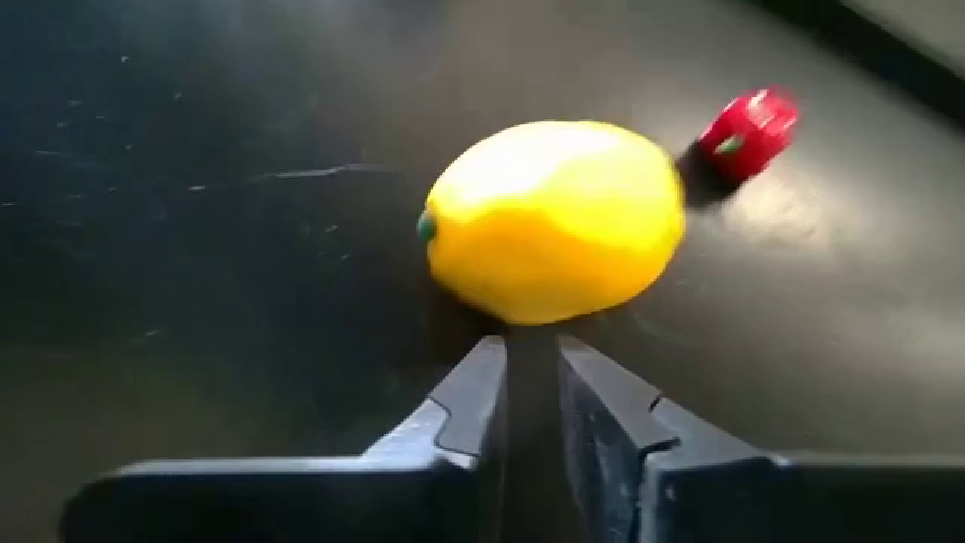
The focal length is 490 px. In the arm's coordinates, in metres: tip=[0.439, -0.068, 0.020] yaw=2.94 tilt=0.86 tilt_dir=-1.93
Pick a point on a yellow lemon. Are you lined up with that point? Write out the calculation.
Yellow lemon: pixel (551, 219)
Where the gripper would land, going straight down: (512, 387)
Offset right in the picture: about -0.001 m
Offset up in the picture: about 0.025 m
Picture right, in the arm's axes = (cos(yaw), sin(yaw)) = (cos(2.94), sin(2.94)) = (-0.980, 0.200)
Picture up, in the arm's axes = (-sin(yaw), cos(yaw)) = (-0.200, -0.980)
Move = offset right * picture right + offset up * picture up = -0.001 * (-0.980, 0.200) + 0.025 * (-0.200, -0.980) = (-0.004, -0.025) m
Target = tip + move = (0.439, -0.068) + (-0.004, -0.025) = (0.435, -0.093) m
Distance to move = sqrt((-0.004)^2 + (-0.025)^2) = 0.025 m
Lined up (within 0.02 m)? 0.025 >= 0.02, so no
